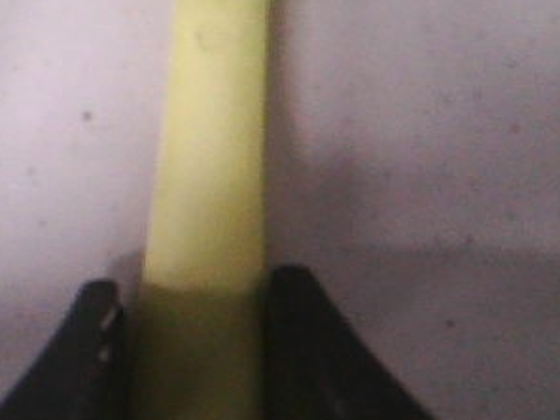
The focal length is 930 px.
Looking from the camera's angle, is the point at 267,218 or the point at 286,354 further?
the point at 267,218

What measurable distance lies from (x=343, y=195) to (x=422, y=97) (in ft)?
0.06

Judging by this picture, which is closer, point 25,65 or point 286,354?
point 286,354

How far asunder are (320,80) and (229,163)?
0.060ft

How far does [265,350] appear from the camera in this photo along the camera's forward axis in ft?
0.31

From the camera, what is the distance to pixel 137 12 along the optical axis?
0.12 metres

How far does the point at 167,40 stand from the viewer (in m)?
0.12

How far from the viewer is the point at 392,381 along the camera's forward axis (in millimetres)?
91

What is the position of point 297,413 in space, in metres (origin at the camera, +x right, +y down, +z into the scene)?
(0.001, 0.018, 0.085)

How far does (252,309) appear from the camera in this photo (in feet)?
0.34

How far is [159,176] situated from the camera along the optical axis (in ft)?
0.39

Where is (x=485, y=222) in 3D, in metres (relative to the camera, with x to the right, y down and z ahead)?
(0.027, 0.001, 0.130)

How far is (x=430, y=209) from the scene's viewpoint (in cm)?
12.9

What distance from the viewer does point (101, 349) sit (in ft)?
0.31

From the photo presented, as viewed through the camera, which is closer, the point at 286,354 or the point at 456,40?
the point at 286,354

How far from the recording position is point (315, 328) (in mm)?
100

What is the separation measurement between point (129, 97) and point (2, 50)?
0.060 ft

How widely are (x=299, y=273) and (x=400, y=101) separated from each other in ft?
0.09

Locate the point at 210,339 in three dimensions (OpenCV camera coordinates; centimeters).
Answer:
(-0.8, 1.5, 11.2)

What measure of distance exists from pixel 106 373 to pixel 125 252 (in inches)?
1.39

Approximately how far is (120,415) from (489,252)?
0.06 m
